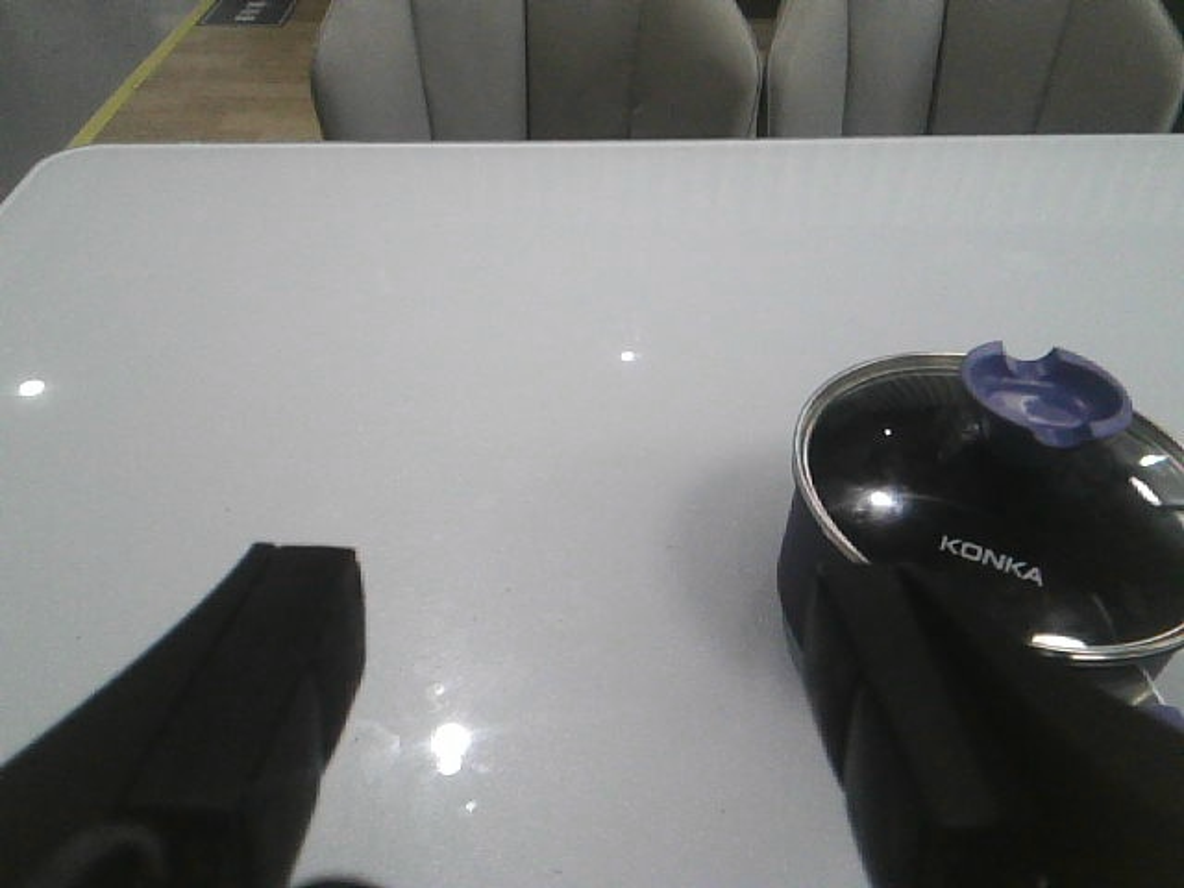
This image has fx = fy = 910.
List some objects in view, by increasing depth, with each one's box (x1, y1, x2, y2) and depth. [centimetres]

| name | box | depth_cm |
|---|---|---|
| black KONKA pot | [777, 342, 1184, 888] | 33.6 |
| gray upholstered chair | [313, 0, 760, 141] | 98.0 |
| gray upholstered chair | [766, 0, 1184, 137] | 107.0 |

